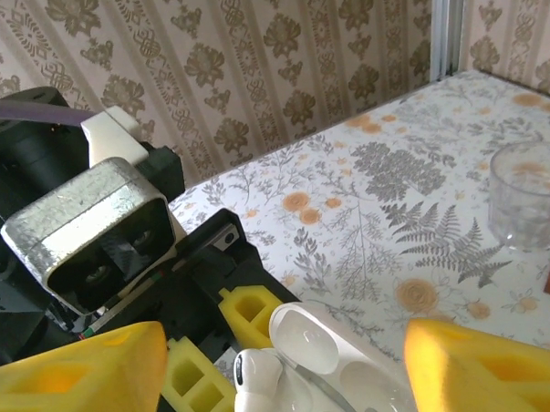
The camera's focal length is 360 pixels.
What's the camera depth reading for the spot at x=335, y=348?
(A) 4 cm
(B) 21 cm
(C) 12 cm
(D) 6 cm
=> (C)
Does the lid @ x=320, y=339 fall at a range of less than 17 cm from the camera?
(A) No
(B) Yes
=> (B)
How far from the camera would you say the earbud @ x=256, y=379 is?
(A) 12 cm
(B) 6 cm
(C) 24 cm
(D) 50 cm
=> (A)
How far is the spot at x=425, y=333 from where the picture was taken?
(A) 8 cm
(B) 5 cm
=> (A)
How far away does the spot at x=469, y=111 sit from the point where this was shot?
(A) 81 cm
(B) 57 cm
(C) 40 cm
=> (B)
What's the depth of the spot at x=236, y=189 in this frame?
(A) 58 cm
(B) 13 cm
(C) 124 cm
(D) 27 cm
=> (A)
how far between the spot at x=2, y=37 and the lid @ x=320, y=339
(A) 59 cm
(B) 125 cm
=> (A)
